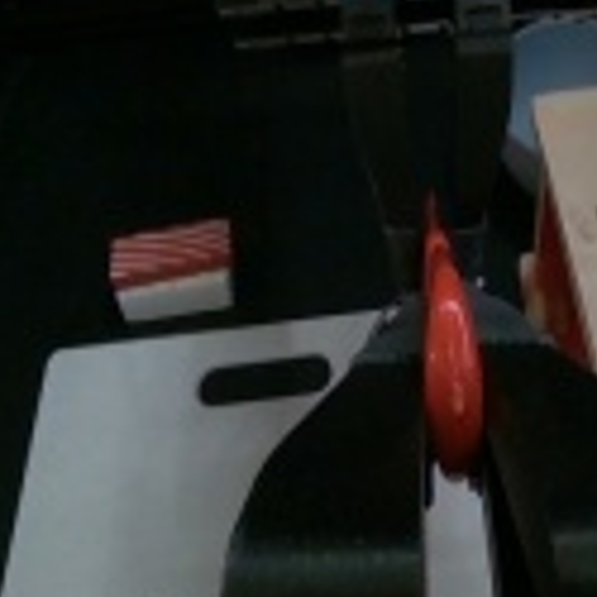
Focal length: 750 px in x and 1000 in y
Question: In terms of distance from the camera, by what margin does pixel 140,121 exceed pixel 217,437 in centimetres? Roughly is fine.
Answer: 17

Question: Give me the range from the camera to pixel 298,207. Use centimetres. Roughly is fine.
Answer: 56

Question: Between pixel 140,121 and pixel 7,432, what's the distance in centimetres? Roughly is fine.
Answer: 22

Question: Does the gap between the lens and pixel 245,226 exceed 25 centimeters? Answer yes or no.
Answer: Yes.

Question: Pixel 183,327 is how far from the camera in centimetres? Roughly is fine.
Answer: 51

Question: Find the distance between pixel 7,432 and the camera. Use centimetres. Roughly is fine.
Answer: 50

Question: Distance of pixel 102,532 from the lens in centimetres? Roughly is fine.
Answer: 45

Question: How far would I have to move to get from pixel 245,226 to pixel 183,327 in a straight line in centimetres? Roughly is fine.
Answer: 8

